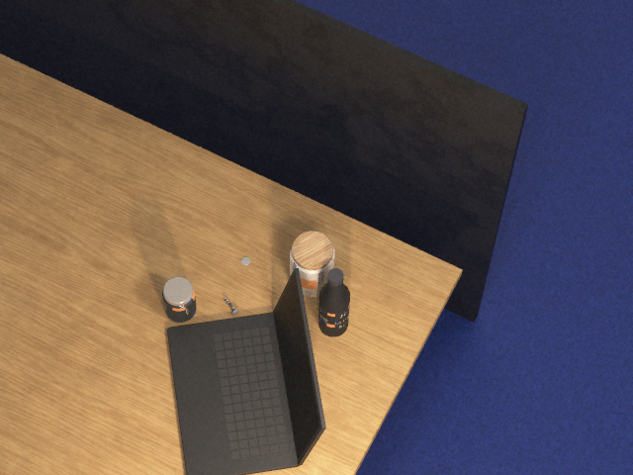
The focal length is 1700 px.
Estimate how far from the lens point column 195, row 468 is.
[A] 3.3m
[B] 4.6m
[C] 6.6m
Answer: [A]
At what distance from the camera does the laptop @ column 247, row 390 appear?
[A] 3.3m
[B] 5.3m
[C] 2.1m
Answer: [A]
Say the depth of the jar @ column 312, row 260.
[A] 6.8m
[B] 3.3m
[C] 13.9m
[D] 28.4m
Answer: [B]
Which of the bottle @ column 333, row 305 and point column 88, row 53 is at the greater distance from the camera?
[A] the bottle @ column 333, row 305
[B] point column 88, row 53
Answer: [B]
